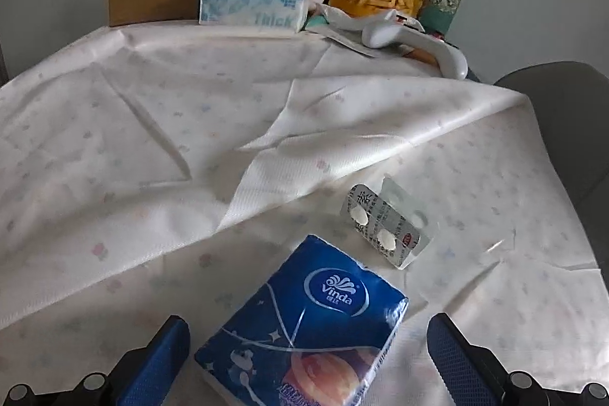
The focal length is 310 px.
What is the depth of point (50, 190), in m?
0.140
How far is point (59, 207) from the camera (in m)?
0.134
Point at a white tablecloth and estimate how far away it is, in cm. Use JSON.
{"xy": [157, 172], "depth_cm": 16.2}
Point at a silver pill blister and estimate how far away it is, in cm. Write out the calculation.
Position in the image: (385, 225)
Edge pixels: (353, 186), (422, 250)
Size in pixels = √((422 - 353)² + (250 - 186)²) = 94 px
True size ≈ 4.4 cm
Depth = focal length · true size / size in pixels = 310 · 4.4 / 94 = 14.5 cm
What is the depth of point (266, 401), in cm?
8.8
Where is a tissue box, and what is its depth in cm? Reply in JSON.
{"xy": [255, 4], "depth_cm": 30.7}
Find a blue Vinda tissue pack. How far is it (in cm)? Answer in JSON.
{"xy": [302, 343], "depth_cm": 10.2}
